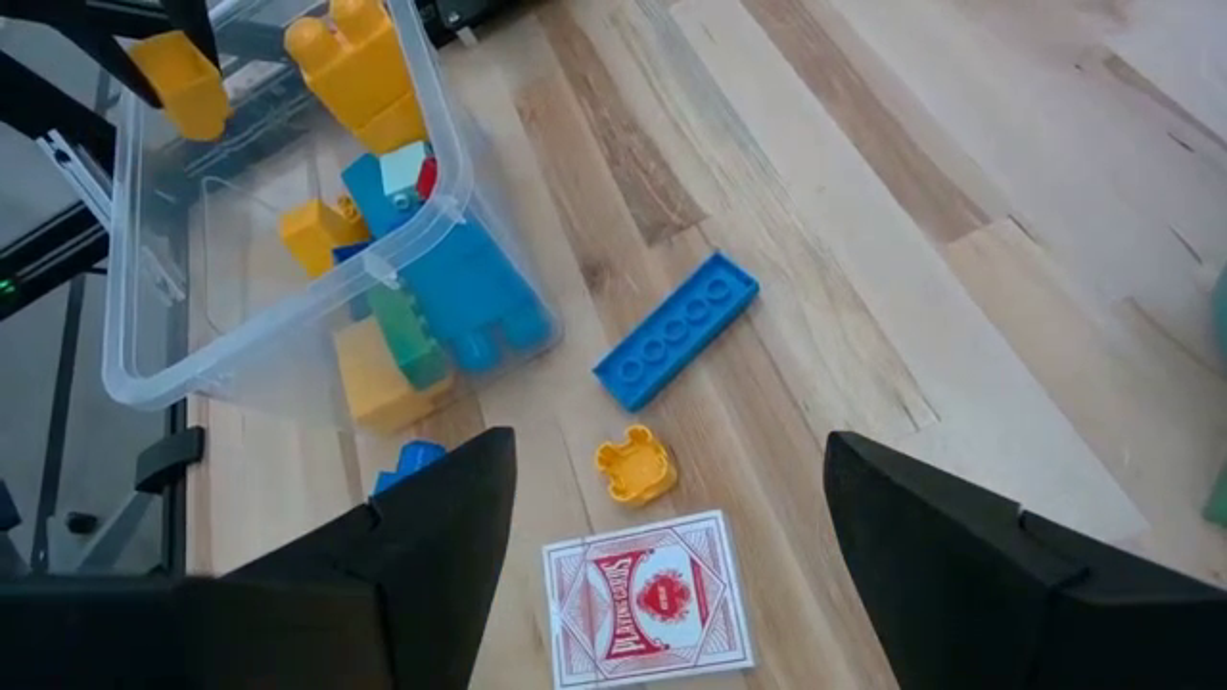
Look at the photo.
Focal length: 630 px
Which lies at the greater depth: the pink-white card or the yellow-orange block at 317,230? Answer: yellow-orange block
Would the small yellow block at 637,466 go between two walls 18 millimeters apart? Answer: no
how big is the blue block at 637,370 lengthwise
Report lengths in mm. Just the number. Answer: 97
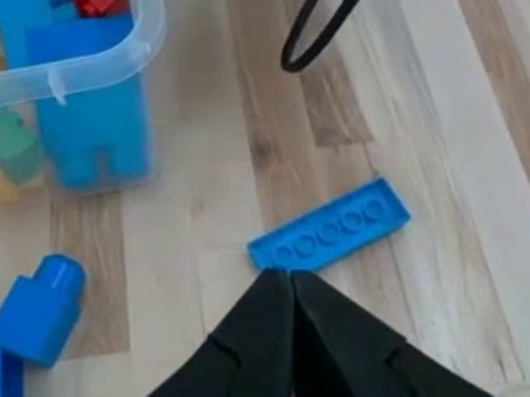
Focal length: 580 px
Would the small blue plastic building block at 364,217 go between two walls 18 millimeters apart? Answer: no
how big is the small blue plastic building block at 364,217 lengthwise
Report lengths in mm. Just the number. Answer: 97
